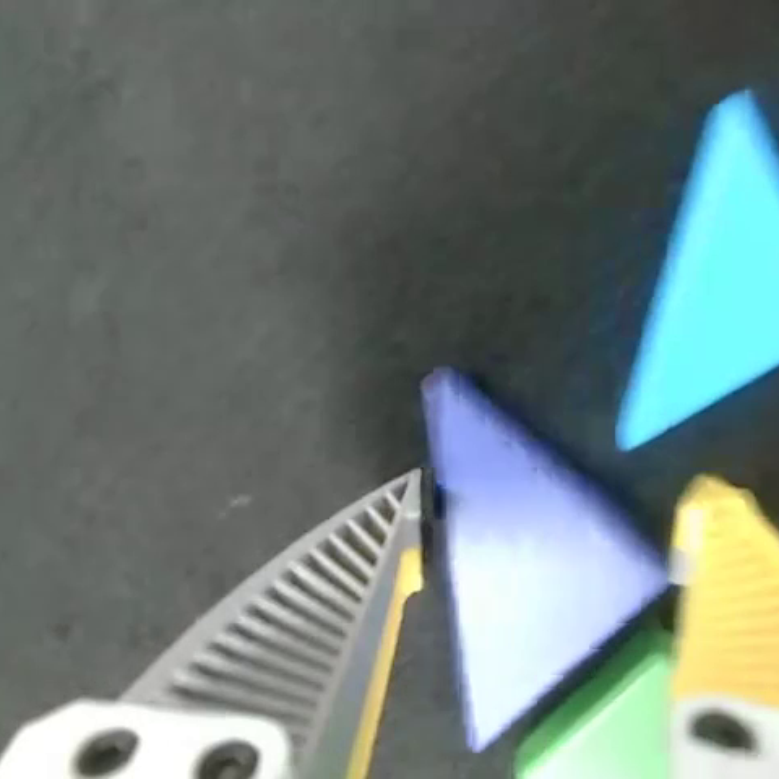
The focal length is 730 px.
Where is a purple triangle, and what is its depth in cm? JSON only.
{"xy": [552, 568], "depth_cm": 12.7}
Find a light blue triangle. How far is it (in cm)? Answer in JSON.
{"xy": [750, 292], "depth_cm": 11.0}
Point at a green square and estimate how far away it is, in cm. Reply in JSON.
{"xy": [606, 734], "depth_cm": 13.0}
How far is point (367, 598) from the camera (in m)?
0.098
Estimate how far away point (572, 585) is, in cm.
12.8
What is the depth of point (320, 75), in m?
0.108
